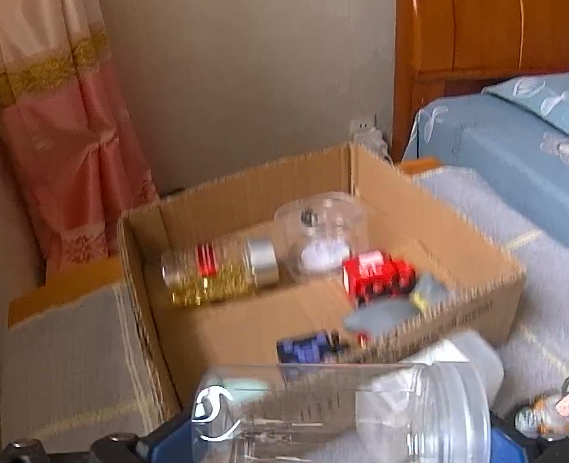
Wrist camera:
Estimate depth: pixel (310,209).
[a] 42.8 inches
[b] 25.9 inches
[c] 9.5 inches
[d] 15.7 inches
d
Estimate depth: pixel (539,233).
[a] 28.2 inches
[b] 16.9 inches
b
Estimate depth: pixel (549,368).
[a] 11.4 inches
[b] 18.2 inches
a
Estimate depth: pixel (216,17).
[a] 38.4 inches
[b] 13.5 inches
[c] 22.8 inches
a
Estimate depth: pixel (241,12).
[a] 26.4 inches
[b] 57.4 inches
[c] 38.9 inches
c
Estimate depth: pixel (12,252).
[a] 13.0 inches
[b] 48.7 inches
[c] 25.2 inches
c
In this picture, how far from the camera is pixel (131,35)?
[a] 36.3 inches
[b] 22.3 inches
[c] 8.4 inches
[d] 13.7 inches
a
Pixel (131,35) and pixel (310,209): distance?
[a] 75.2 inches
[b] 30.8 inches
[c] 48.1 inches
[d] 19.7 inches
b
